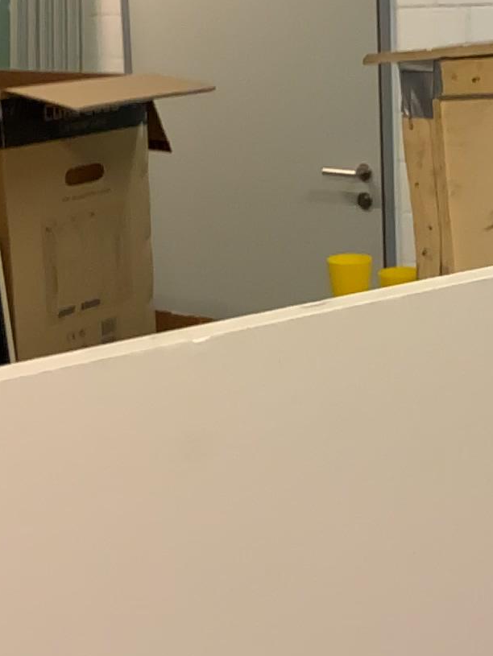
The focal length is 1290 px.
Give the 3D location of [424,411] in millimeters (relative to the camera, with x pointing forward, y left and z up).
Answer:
(821, -112, -52)

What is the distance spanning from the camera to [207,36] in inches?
159

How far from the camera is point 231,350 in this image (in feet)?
2.47

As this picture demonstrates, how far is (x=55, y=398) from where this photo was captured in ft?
2.30

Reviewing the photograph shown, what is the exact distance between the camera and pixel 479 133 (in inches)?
64.4

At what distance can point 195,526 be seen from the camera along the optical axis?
0.75 m

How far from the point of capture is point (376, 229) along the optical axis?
359 cm

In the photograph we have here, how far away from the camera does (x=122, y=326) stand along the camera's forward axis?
83.8 inches

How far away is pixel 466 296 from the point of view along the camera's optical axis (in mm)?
825

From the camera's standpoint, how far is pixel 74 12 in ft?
14.1

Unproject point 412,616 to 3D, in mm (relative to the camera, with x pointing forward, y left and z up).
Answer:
(837, -104, -178)

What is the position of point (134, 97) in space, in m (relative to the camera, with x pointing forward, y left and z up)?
(2.16, 0.19, 0.39)
